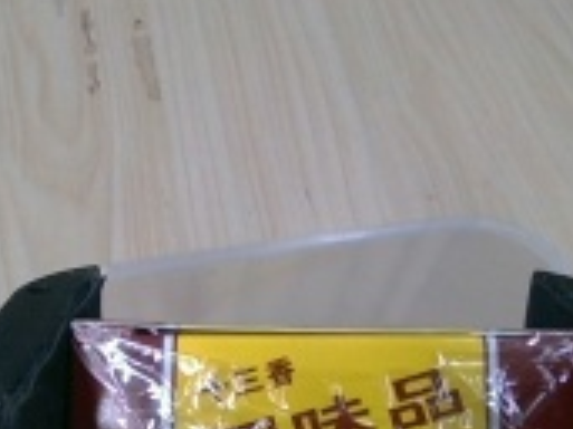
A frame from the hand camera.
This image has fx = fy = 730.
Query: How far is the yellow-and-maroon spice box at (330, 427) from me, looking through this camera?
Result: It's roughly 79 mm from the lens.
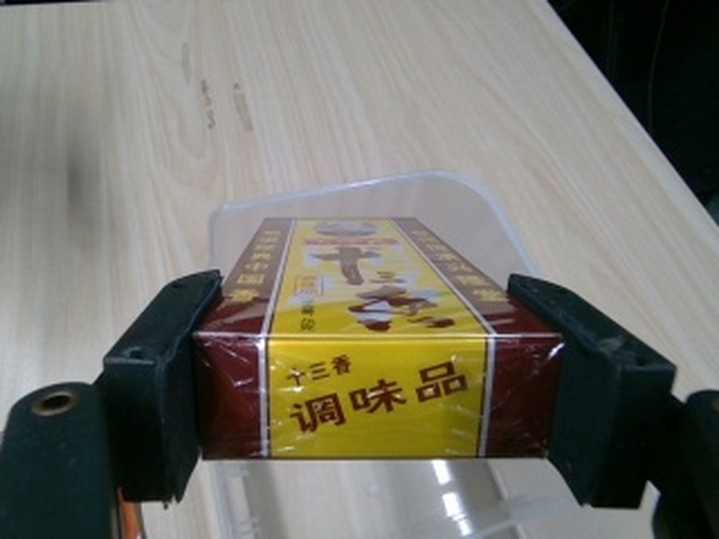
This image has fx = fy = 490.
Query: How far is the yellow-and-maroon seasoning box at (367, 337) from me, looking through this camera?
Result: It's roughly 77 mm from the lens.
